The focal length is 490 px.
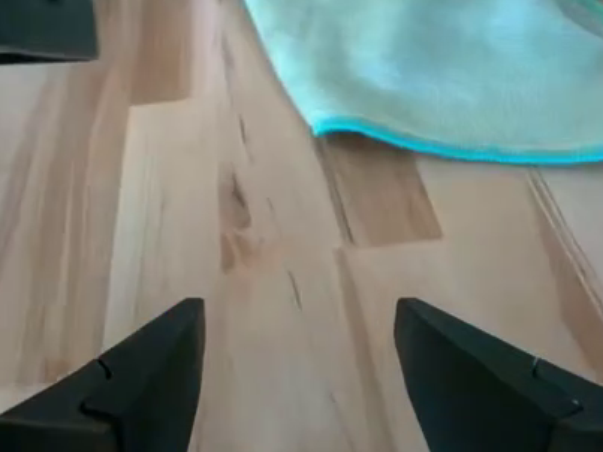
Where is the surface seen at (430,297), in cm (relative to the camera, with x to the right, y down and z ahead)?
(4.7, 2.6, 18.3)

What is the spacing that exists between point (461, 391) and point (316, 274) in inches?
4.36

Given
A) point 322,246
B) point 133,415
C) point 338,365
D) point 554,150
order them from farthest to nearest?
point 554,150 > point 322,246 > point 338,365 > point 133,415

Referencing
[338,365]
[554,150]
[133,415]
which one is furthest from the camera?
[554,150]

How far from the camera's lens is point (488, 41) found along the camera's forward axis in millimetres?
263

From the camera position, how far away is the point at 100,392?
0.061 m

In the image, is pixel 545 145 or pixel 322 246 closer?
pixel 322 246

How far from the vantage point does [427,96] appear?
0.806 feet

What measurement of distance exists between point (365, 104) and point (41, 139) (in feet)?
0.534

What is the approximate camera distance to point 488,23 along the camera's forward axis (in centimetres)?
26.5

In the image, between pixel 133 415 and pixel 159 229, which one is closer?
pixel 133 415

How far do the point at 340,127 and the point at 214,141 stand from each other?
0.061 meters

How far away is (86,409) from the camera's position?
0.185ft

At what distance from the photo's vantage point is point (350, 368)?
0.166 meters

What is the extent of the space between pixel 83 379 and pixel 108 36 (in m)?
0.278

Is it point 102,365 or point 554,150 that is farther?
point 554,150

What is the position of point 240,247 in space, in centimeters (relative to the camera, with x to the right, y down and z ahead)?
(-2.5, 0.9, 19.6)

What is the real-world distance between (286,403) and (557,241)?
125 millimetres

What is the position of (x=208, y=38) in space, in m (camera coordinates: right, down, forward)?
(-0.056, -0.111, 0.286)

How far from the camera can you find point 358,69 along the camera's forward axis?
0.253 metres

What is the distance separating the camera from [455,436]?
0.082m

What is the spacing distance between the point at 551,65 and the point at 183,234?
0.661 feet

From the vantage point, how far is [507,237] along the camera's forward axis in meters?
0.200
